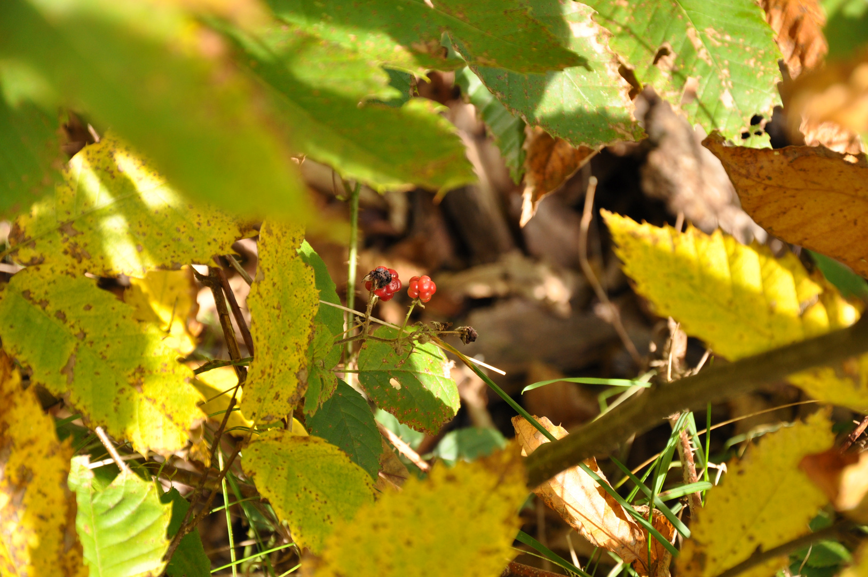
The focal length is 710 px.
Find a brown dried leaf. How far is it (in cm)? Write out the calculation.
Pixel: (585, 501)
Opposite edges: (512, 418), (646, 574)
Apparent size = √((646 - 512)² + (574 - 418)²) = 206 px
True size ≈ 7.8 cm
Depth = focal length × true size / apparent size = 710 × 7.8 / 206 = 26.9 cm
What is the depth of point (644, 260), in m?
0.19
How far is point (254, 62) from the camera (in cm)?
15.9
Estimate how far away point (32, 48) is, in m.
0.12
